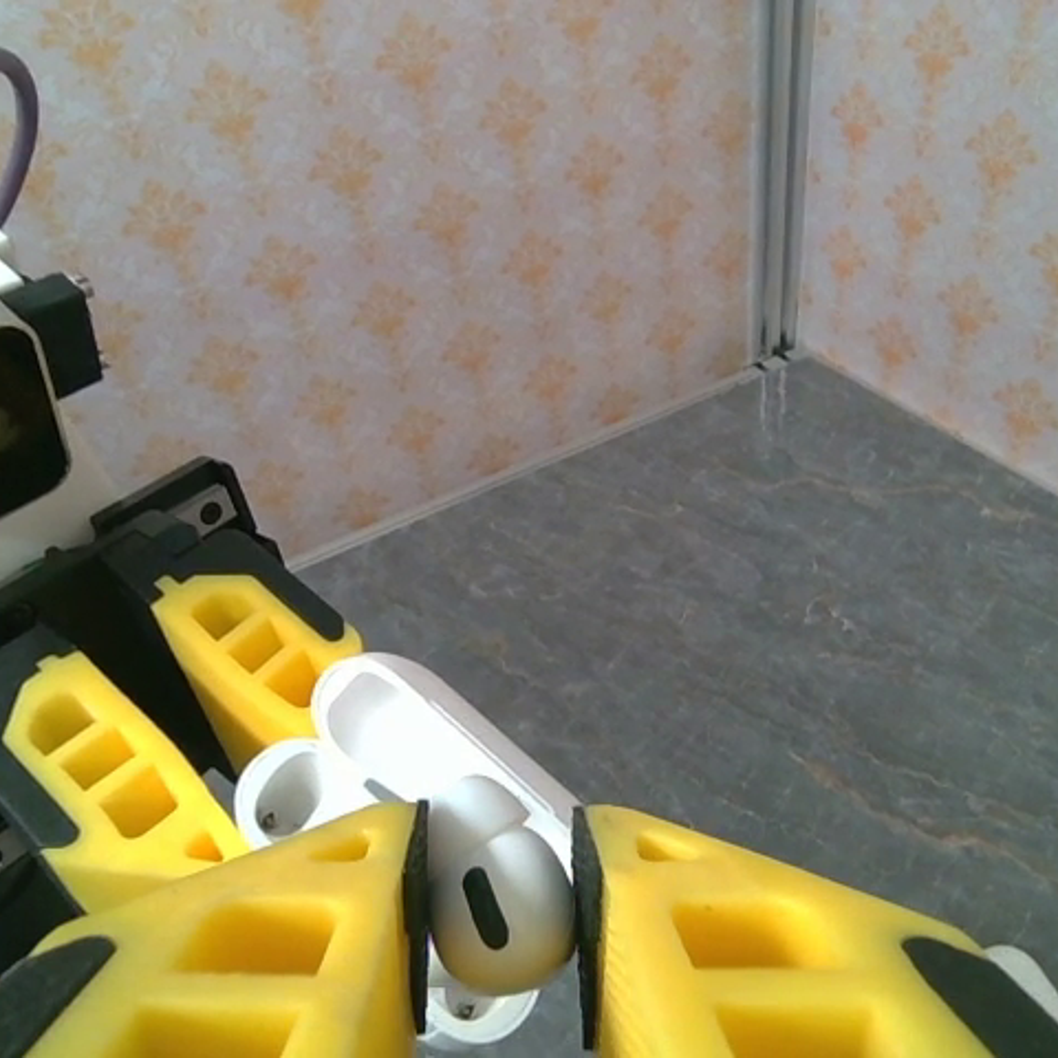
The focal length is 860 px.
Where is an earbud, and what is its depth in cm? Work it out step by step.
Pixel: (499, 882)
Edge pixels: (497, 782), (505, 993)
Span in pixels = sqrt((505 - 497)^2 + (993 - 782)^2) = 211 px
Actual span: about 2.1 cm
Distance = focal length * actual span / span in pixels = 860 * 2.1 / 211 = 8.6 cm
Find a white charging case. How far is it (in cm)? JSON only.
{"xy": [400, 737], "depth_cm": 14.3}
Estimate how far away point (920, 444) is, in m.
0.732
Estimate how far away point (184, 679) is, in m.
0.184
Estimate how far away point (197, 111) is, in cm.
60.2
